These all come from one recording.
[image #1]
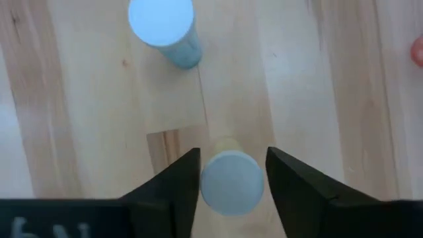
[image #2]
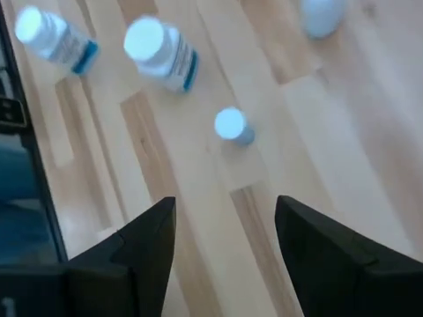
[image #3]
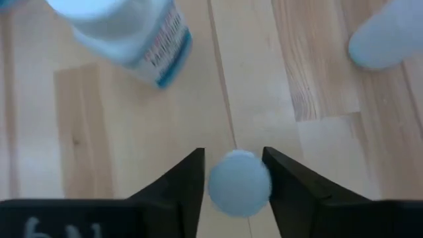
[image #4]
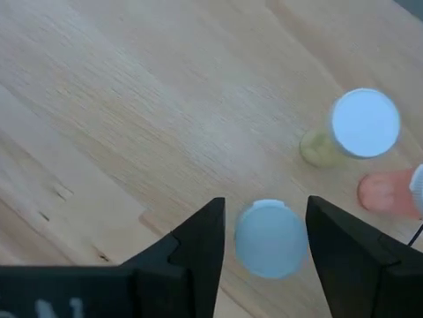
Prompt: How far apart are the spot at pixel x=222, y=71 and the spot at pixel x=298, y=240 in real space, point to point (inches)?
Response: 4.4 in.

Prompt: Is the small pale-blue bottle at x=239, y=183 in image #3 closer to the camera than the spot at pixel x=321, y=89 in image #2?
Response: Yes.

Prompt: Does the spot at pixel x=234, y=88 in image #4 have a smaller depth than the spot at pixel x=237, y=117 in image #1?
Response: No.

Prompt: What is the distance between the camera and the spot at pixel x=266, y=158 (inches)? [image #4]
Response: 6.4 in.

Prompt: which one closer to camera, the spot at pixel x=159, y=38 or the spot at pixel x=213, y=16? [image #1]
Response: The spot at pixel x=159, y=38.

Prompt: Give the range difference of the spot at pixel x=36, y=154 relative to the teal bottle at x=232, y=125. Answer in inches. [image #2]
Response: 5.7 in.

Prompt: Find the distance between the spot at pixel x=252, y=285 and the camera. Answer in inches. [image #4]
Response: 6.2 in.

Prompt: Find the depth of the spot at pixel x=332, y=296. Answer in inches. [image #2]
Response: 2.7 in.

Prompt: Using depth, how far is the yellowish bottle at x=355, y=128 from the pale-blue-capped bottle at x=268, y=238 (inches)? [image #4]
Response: 2.0 in.

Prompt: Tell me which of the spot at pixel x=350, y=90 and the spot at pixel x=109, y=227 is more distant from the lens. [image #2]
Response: The spot at pixel x=109, y=227.

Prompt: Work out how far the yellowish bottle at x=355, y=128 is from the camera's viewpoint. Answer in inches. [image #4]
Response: 3.9 in.

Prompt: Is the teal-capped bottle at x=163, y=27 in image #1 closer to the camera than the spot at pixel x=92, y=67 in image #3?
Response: Yes.

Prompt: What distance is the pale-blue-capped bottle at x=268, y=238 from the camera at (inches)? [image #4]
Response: 3.8 in.

